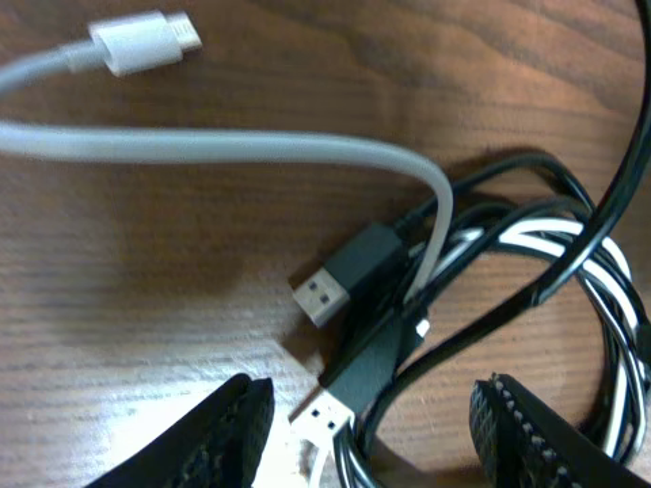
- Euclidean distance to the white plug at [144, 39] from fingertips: 9.8 cm
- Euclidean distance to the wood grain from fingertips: 7.3 cm
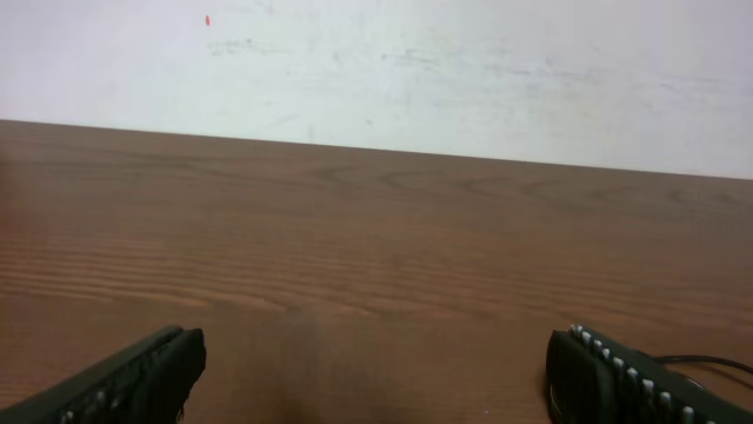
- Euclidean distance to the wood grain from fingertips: 27.4 cm
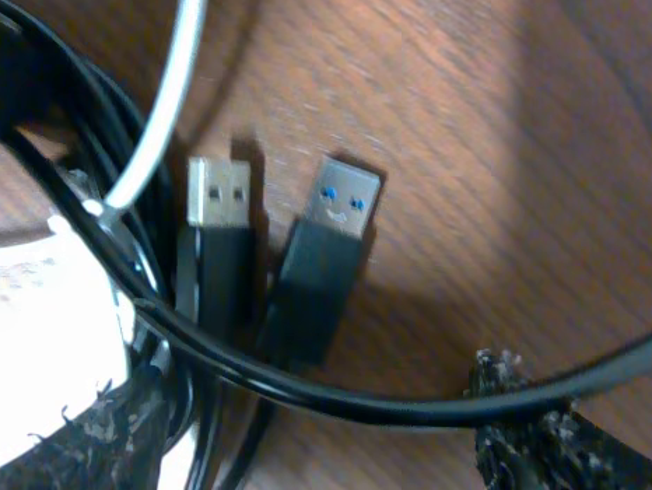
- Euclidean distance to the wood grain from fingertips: 8.0 cm
